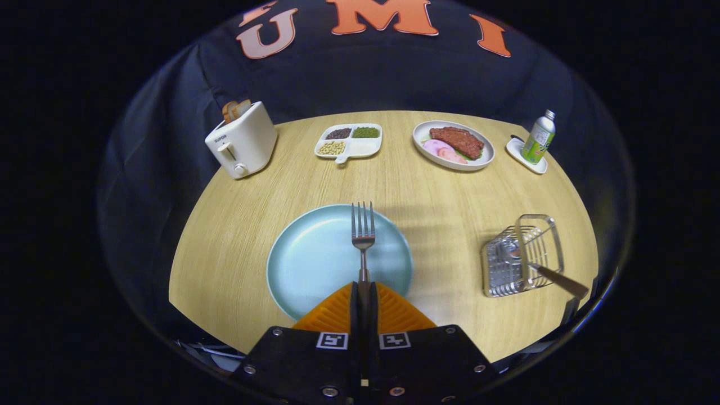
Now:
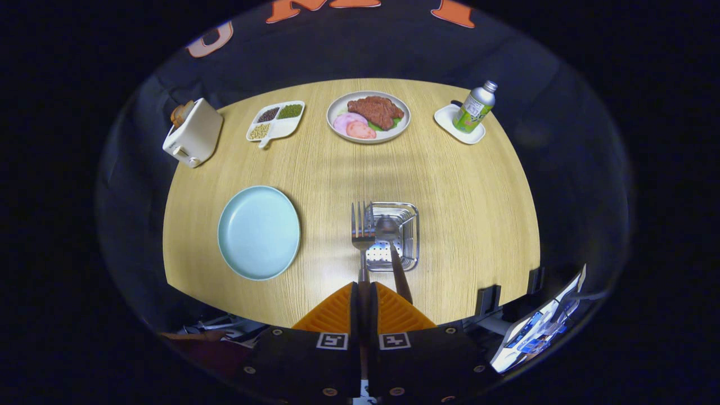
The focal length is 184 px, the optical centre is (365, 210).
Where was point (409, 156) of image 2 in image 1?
[501, 185]
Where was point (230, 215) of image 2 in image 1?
[290, 240]
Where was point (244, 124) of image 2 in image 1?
[307, 141]
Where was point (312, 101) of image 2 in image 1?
[385, 126]
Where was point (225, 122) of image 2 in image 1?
[281, 138]
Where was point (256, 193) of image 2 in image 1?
[335, 214]
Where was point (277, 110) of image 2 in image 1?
[348, 130]
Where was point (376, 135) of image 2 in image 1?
[468, 163]
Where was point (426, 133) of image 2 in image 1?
[505, 163]
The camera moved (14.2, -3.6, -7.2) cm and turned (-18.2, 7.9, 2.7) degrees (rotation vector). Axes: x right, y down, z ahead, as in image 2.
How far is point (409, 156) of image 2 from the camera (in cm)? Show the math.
Same point in image 1: (501, 185)
Lens distortion: too large to triangulate
Depth by eye ≈ 37.9 cm
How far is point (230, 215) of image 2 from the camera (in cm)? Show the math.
Same point in image 1: (290, 240)
Lens distortion: too large to triangulate
Depth by eye ≈ 32.4 cm
